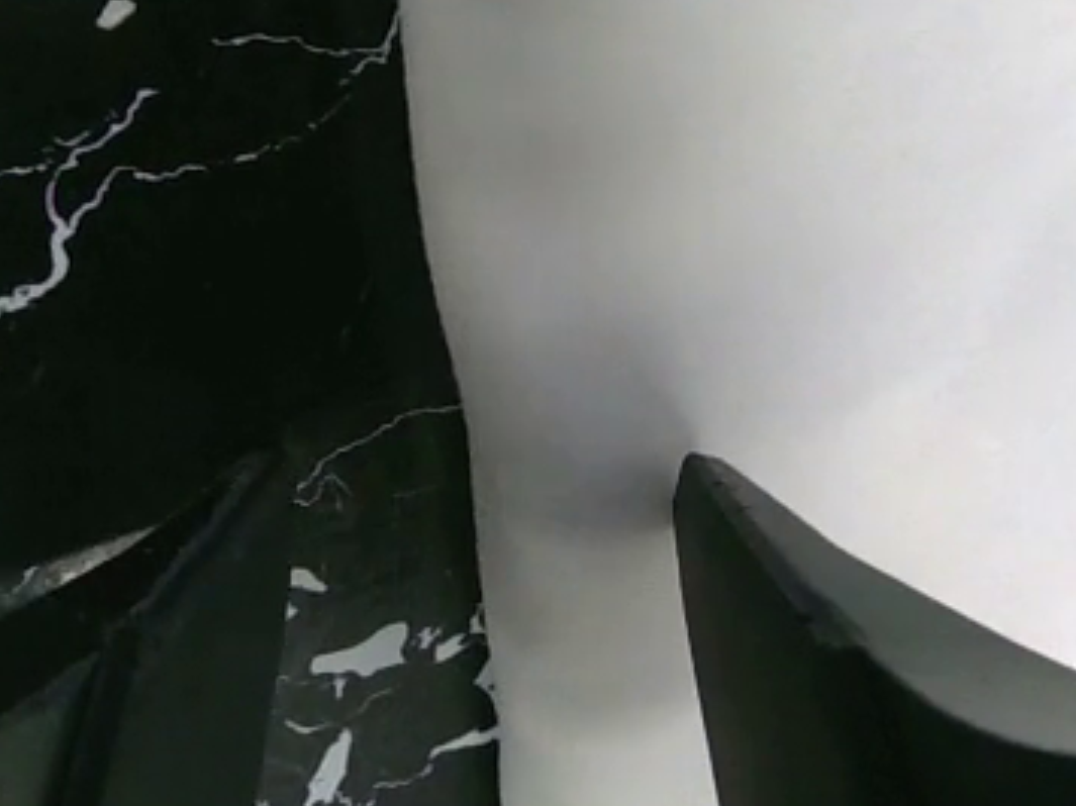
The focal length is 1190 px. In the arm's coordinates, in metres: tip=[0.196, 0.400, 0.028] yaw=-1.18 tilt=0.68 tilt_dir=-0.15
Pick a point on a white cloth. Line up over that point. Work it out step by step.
White cloth: pixel (977, 180)
Going straight down, the gripper lands at: (479, 485)
Offset right in the picture: about 0.067 m
Offset up in the picture: about 0.035 m
Picture right, in the arm's axes = (cos(yaw), sin(yaw)) = (cos(-1.18), sin(-1.18)) = (0.381, -0.925)
Picture up, in the arm's axes = (-sin(yaw), cos(yaw)) = (0.925, 0.381)
Move = offset right * picture right + offset up * picture up = 0.067 * (0.381, -0.925) + 0.035 * (0.925, 0.381) = (0.058, -0.049) m
New position = tip + move = (0.196, 0.400) + (0.058, -0.049) = (0.254, 0.351) m
Length of the move = sqrt(0.058^2 + (-0.049)^2) = 0.076 m
Lined up already (within 0.02 m)? 0.076 >= 0.02, so no
